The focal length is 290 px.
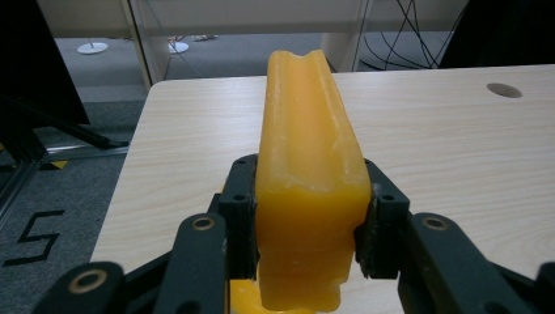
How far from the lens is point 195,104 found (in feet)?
1.28

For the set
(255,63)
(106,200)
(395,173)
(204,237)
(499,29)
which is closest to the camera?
(204,237)

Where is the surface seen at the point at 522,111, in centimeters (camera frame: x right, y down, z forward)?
(35.7, -6.6, 41.0)

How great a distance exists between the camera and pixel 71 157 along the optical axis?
121.7 cm

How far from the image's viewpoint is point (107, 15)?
1400mm

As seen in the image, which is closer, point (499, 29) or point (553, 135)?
point (553, 135)

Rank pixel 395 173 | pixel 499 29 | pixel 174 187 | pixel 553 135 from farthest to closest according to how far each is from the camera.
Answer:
pixel 499 29
pixel 553 135
pixel 395 173
pixel 174 187

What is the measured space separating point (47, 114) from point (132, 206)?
114.9 cm

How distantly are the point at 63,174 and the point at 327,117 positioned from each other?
1375mm

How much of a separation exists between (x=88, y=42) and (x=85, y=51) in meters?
0.19

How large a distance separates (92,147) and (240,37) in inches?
66.51

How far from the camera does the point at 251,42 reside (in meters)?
2.43

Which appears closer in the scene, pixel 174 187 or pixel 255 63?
pixel 174 187

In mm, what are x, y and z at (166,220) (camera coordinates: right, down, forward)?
(-97, 55, 247)

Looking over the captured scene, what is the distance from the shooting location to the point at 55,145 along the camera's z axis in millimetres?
1241

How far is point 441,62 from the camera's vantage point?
1.45 m

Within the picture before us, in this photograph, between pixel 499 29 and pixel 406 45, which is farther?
pixel 406 45

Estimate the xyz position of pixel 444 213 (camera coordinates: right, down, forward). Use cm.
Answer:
(15.5, 5.3, 26.3)

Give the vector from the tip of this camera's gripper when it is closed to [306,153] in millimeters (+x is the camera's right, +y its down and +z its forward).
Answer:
(-1, -8, -27)

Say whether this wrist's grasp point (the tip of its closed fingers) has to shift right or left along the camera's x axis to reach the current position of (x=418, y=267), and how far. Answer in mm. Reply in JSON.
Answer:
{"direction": "right", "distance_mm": 22}

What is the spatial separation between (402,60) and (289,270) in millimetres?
2269

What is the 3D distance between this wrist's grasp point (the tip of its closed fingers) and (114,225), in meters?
0.20

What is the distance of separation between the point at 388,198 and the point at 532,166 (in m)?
0.35

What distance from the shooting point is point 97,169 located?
3.865ft

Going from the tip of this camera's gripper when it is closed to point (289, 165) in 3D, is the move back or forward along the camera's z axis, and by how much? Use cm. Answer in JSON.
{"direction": "back", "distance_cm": 3.2}

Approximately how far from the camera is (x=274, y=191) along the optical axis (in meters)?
0.08

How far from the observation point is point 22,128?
1.10 meters
